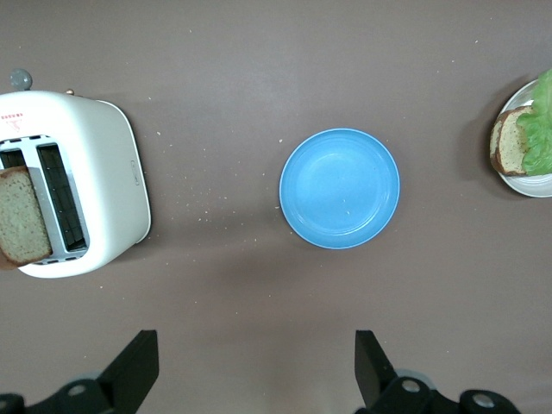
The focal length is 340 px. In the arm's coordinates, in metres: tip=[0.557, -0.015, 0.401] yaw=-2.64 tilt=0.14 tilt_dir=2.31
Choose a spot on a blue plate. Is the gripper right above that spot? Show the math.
Blue plate: at (340, 185)
Where the gripper would land: (264, 193)
Error right in the image ≈ 0.127 m
Error up in the image ≈ 0.011 m
Image right, in the arm's axes = (cos(yaw), sin(yaw)) = (cos(-2.64), sin(-2.64)) = (-0.877, -0.481)
Image up, in the arm's axes = (-sin(yaw), cos(yaw)) = (0.481, -0.877)
Move = error right × image right + error up × image up = 0.127 × (-0.877, -0.481) + 0.011 × (0.481, -0.877) = (-0.106, -0.071) m
Target = tip + move = (0.557, -0.015) + (-0.106, -0.071) = (0.451, -0.086) m
Length of the move = √((-0.106)² + (-0.071)²) = 0.128 m
Lined up (within 0.02 m)? 0.128 ≥ 0.02, so no
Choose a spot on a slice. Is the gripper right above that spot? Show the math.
Slice: at (26, 245)
Where the gripper would land: (264, 193)
Error right in the image ≈ -0.262 m
Error up in the image ≈ -0.017 m
Image right, in the arm's axes = (cos(yaw), sin(yaw)) = (cos(-2.64), sin(-2.64)) = (-0.877, -0.481)
Image up, in the arm's axes = (-sin(yaw), cos(yaw)) = (0.481, -0.877)
Move = error right × image right + error up × image up = -0.262 × (-0.877, -0.481) + (-0.017) × (0.481, -0.877) = (0.222, 0.141) m
Target = tip + move = (0.557, -0.015) + (0.222, 0.141) = (0.779, 0.126) m
Length of the move = √(0.222² + 0.141²) = 0.263 m
Lined up (within 0.02 m)? 0.263 ≥ 0.02, so no
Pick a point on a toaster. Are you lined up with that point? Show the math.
Toaster: at (73, 141)
Where the gripper would land: (264, 193)
Error right in the image ≈ -0.214 m
Error up in the image ≈ 0.093 m
Image right, in the arm's axes = (cos(yaw), sin(yaw)) = (cos(-2.64), sin(-2.64)) = (-0.877, -0.481)
Image up, in the arm's axes = (-sin(yaw), cos(yaw)) = (0.481, -0.877)
Move = error right × image right + error up × image up = -0.214 × (-0.877, -0.481) + 0.093 × (0.481, -0.877) = (0.232, 0.021) m
Target = tip + move = (0.557, -0.015) + (0.232, 0.021) = (0.789, 0.006) m
Length of the move = √(0.232² + 0.021²) = 0.233 m
Lined up (within 0.02 m)? 0.233 ≥ 0.02, so no
